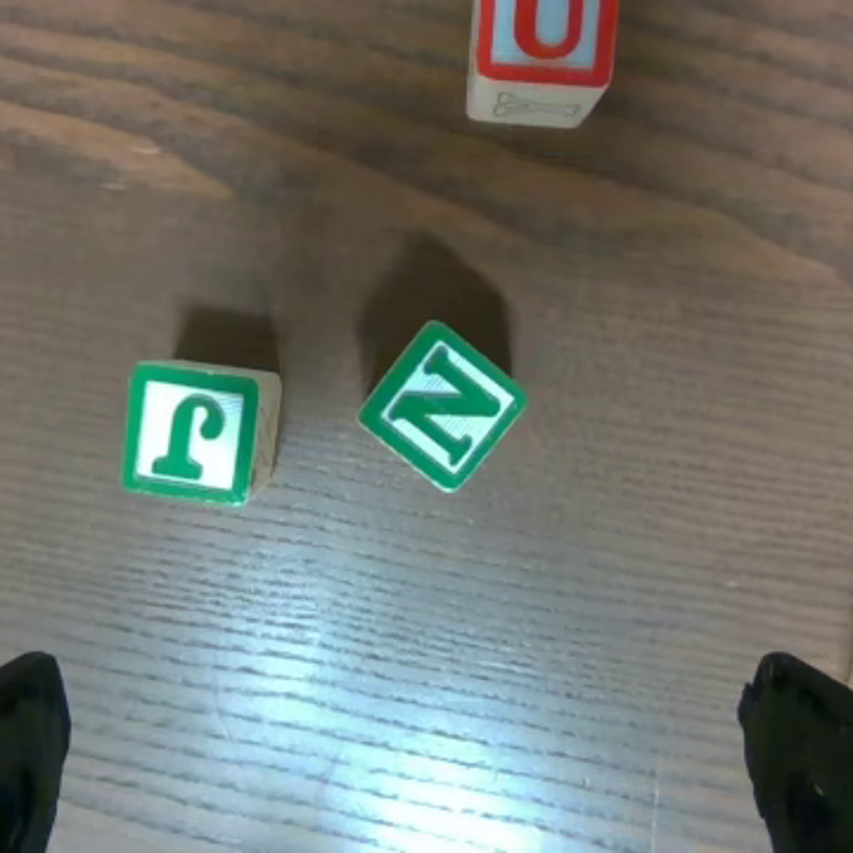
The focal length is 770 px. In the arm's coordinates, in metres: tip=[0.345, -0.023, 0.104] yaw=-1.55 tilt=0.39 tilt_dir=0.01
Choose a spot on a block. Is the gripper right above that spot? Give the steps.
Block: pixel (200, 427)
Where the gripper would land: (394, 525)
Gap right in the image ~ -0.044 m
Gap up in the image ~ 0.028 m
Image right, in the arm's axes = (cos(yaw), sin(yaw)) = (cos(-1.55), sin(-1.55)) = (0.021, -1.000)
Image up, in the arm's axes = (-sin(yaw), cos(yaw)) = (1.000, 0.021)
Move = gap right * image right + gap up * image up = -0.044 * (0.021, -1.000) + 0.028 * (1.000, 0.021) = (0.027, 0.045) m
Goal = tip + move = (0.345, -0.023) + (0.027, 0.045) = (0.372, 0.022) m
Distance to move = sqrt(0.027**2 + 0.045**2) = 0.052 m
Lined up (within 0.02 m)? 0.052 >= 0.02, so no
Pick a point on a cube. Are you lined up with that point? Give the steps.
Cube: pixel (543, 39)
Where the gripper would land: (394, 525)
Gap right in the image ~ 0.032 m
Gap up in the image ~ 0.113 m
Image right, in the arm's axes = (cos(yaw), sin(yaw)) = (cos(-1.55), sin(-1.55)) = (0.021, -1.000)
Image up, in the arm's axes = (-sin(yaw), cos(yaw)) = (1.000, 0.021)
Move = gap right * image right + gap up * image up = 0.032 * (0.021, -1.000) + 0.113 * (1.000, 0.021) = (0.114, -0.030) m
Goal = tip + move = (0.345, -0.023) + (0.114, -0.030) = (0.459, -0.053) m
Distance to move = sqrt(0.114**2 + (-0.030)**2) = 0.118 m
Lined up (within 0.02 m)? 0.118 >= 0.02, so no
